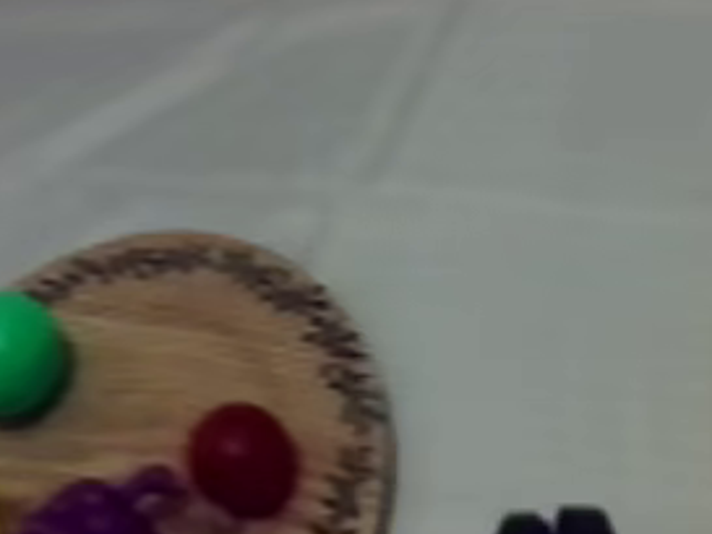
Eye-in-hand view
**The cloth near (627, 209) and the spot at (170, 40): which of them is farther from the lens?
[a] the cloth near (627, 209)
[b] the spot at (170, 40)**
[b]

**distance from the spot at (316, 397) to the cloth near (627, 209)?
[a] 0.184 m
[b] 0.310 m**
[a]

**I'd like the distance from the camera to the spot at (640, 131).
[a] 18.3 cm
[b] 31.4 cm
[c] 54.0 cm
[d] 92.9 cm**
[c]

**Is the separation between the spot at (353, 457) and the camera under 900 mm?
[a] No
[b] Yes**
[b]

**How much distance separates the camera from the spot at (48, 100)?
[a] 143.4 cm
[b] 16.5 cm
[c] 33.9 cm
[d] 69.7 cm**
[d]

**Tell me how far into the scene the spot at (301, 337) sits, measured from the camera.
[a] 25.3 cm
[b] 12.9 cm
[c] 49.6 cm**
[c]

